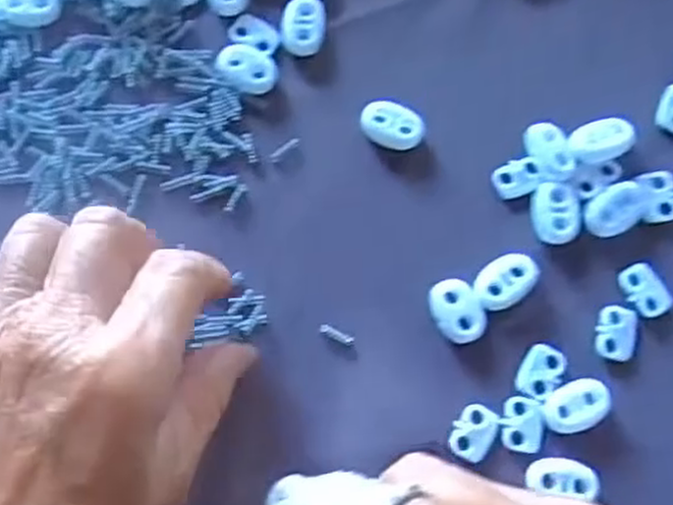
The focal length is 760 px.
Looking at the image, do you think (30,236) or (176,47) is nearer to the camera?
(30,236)

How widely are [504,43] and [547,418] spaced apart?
0.14 m

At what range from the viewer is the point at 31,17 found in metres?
0.29

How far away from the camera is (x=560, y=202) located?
28.6cm

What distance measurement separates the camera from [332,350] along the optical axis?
268 millimetres

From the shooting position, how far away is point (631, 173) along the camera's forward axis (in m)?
0.30

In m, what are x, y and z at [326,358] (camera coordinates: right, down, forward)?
(-0.004, 0.037, 0.267)

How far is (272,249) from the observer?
0.28 m

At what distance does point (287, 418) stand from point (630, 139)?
0.518ft

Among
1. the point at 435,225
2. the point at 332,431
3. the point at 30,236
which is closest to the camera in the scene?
the point at 30,236

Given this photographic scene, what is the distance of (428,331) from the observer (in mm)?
274

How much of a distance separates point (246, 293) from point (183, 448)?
0.07m

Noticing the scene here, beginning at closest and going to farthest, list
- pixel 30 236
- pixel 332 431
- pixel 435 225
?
pixel 30 236 → pixel 332 431 → pixel 435 225

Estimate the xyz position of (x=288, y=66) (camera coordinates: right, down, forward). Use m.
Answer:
(-0.019, -0.070, 0.297)

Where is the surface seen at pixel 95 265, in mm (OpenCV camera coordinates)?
(-66, 3, 205)

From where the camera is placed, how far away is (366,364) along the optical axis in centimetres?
26.8

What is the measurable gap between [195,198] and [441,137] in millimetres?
94

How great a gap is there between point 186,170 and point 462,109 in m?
0.10

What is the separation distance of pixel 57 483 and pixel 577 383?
177 millimetres

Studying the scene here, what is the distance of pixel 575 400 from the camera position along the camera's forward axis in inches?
10.57

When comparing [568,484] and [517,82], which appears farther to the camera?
[517,82]

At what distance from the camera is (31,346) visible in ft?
0.60

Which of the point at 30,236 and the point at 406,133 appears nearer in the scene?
the point at 30,236
